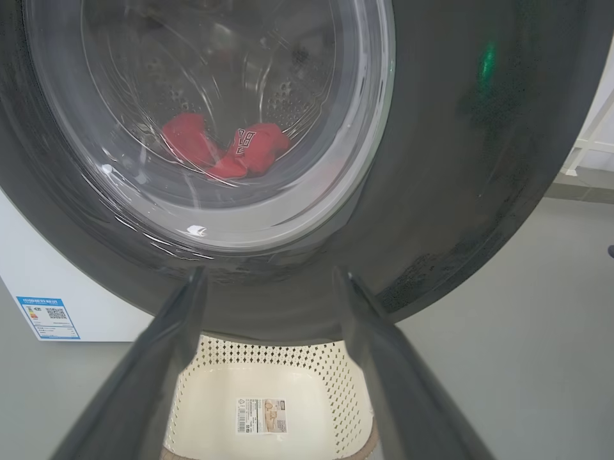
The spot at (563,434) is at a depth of 57.4 centimeters.
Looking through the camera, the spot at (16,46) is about 24.2 centimeters away.
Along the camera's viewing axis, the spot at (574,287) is 92.5 centimeters out.
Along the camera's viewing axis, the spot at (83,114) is 31.4 centimeters out.
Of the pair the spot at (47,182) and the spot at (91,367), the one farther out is the spot at (91,367).
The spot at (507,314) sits 79.1 centimeters from the camera.
